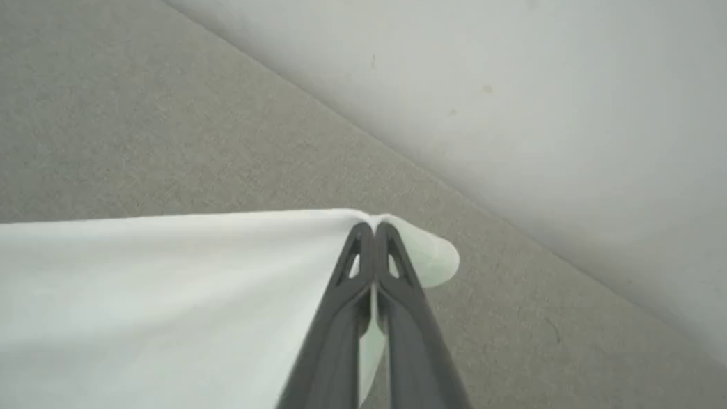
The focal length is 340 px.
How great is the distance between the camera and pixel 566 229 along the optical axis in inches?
15.41

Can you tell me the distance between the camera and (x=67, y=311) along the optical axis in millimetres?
214

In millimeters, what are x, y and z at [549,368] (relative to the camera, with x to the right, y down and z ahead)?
(151, 134, 277)

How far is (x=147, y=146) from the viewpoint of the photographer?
0.293 meters

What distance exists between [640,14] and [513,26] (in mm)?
83

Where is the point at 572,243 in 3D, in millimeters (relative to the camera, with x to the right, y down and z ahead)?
(250, 47, 402)

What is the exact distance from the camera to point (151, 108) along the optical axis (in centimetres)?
31.5

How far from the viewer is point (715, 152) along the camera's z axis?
239 millimetres

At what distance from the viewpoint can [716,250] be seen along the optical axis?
0.299m

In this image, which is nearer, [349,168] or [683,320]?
[349,168]

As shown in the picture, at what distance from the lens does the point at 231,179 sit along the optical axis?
296 mm

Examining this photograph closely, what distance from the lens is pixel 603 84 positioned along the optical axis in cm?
25.0

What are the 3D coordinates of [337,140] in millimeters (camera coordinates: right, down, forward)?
(-27, -66, 352)

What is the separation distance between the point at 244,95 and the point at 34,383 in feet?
0.903

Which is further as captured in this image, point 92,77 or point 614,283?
point 614,283

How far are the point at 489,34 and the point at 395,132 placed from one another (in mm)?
175

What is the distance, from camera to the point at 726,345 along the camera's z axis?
381 mm

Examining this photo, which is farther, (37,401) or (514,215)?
(514,215)

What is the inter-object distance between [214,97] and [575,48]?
32.4cm

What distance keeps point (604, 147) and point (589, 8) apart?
0.124 meters

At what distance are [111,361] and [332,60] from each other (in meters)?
0.340

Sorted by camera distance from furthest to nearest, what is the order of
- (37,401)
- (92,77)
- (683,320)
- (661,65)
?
(683,320)
(92,77)
(661,65)
(37,401)

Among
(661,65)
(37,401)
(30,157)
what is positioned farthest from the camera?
(30,157)
